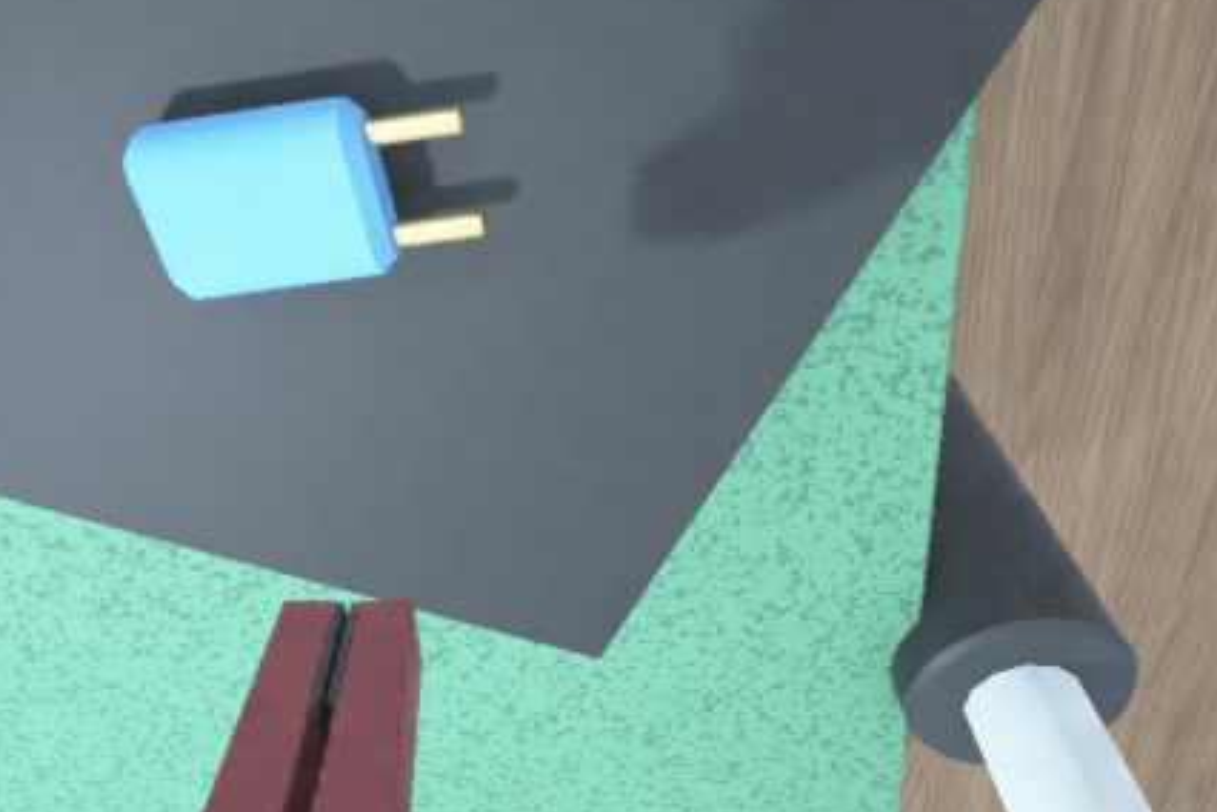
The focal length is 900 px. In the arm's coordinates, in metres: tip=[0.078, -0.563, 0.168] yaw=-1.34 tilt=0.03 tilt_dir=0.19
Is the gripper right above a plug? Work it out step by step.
Plug: at (281, 195)
Where the gripper would land: (421, 345)
Error right in the image ≈ -0.018 m
Error up in the image ≈ 0.039 m
Image right, in the arm's axes = (cos(yaw), sin(yaw)) = (cos(-1.34), sin(-1.34)) = (0.229, -0.973)
Image up, in the arm's axes = (-sin(yaw), cos(yaw)) = (0.973, 0.229)
Move = error right × image right + error up × image up = -0.018 × (0.229, -0.973) + 0.039 × (0.973, 0.229) = (0.034, 0.026) m
Target = tip + move = (0.078, -0.563) + (0.034, 0.026) = (0.112, -0.537) m
Length of the move = √(0.034² + 0.026²) = 0.043 m
Lined up (within 0.02 m)? 0.043 ≥ 0.02, so no
